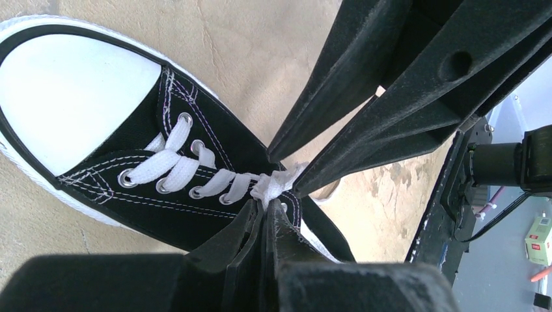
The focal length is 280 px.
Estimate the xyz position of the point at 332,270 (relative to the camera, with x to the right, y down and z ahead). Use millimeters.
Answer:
(6, 13, 32)

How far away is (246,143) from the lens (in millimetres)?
176

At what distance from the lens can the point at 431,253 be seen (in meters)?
0.36

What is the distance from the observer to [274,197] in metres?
0.14

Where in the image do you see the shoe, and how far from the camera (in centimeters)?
(134, 207), 13.2 centimeters

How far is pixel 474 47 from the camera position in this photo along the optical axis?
3.20 inches

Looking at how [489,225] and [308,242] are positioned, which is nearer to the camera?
[308,242]

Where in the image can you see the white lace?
(276, 185)

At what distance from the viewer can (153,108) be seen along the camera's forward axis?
0.440 feet

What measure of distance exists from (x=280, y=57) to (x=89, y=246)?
18.3 cm

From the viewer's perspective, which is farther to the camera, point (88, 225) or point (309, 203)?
point (309, 203)

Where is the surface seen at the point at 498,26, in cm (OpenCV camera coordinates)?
(6.1, -3.7, 7.7)

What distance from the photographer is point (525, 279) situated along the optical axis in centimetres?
60.1

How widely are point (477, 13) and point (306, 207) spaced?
0.483 feet

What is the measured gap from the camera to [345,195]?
271 mm

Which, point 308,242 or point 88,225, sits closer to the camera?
point 308,242

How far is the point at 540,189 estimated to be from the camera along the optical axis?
13.37 inches

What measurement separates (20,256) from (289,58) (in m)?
0.21

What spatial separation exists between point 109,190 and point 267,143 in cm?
11.8
